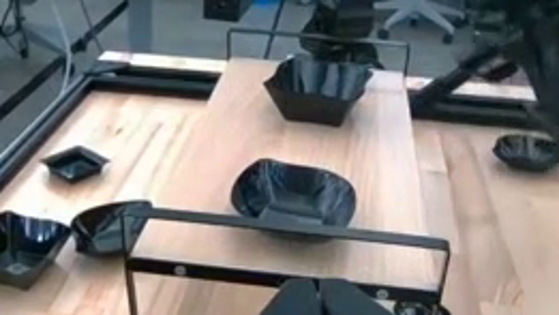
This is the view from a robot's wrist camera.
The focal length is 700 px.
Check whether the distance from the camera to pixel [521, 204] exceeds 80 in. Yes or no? No
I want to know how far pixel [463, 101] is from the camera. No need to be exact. 42 in from the camera.
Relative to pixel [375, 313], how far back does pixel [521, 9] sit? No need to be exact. Pixel [521, 9] is 21 in farther back.
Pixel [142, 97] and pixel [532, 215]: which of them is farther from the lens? Pixel [142, 97] lies farther out.
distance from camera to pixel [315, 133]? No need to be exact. It's about 24 in away.
